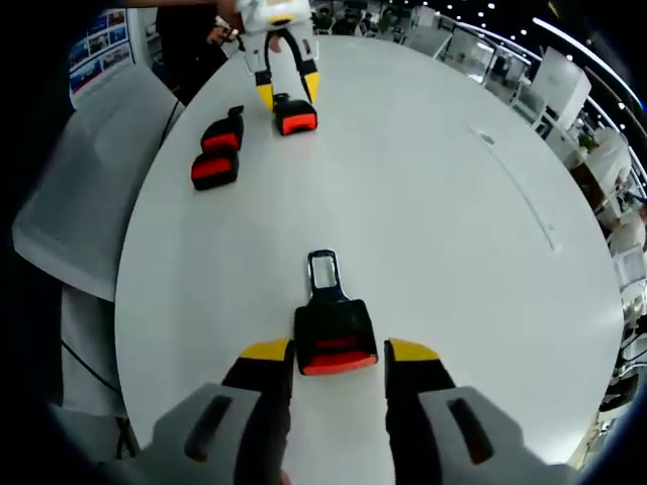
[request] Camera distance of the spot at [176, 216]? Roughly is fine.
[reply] 18 centimeters
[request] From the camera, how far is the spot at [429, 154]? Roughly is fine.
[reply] 24 centimeters
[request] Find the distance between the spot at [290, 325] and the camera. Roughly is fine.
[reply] 14 centimeters
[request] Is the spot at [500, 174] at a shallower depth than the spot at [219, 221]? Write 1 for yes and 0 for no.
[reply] 0
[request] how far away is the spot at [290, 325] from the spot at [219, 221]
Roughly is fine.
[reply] 12 centimeters
